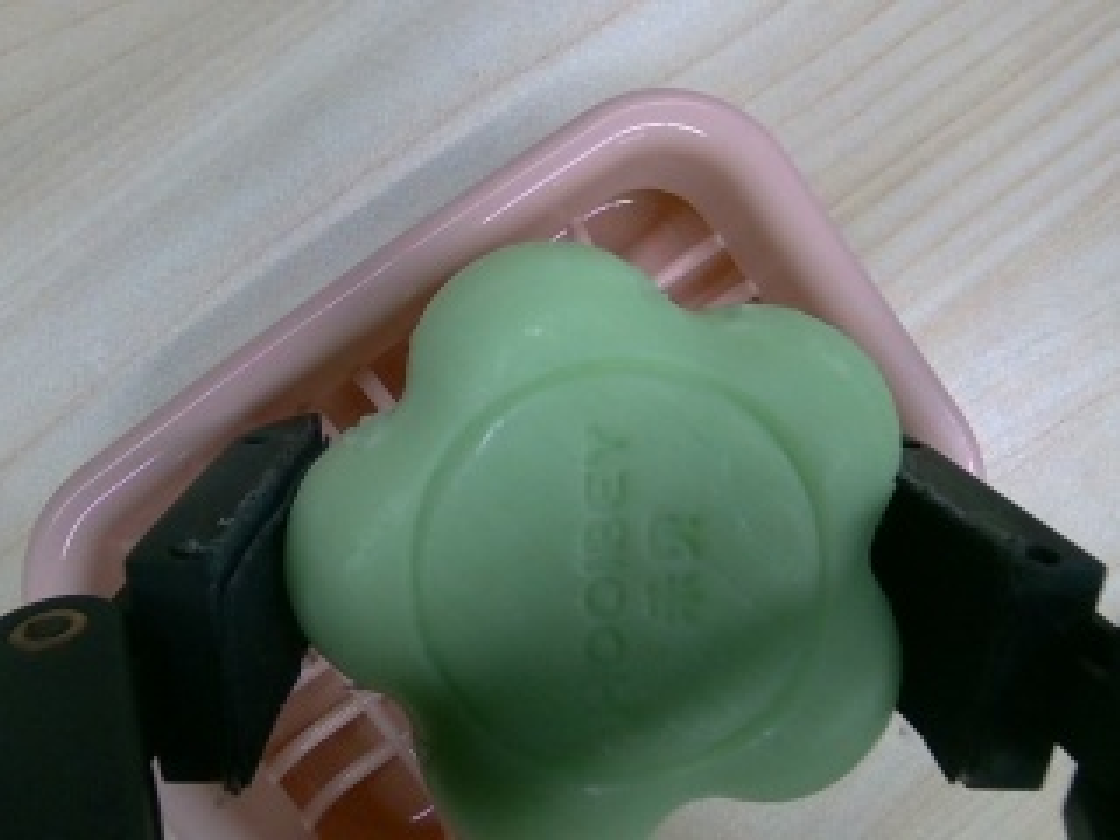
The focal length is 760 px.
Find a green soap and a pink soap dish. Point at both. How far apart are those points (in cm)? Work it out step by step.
Green soap: at (579, 533), depth ≈ 7.0 cm
Pink soap dish: at (666, 183), depth ≈ 11.3 cm
Offset in the image plane ≈ 4.9 cm
Depth offset = 11.3 - 7.0 = 4.3 cm
Straight-line distance = √(offset in the image plane² + depth offset²) = √(4.9² + 4.3²) = 6.5 cm
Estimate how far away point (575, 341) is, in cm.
6.9
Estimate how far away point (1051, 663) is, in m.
0.07
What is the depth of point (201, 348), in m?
0.13
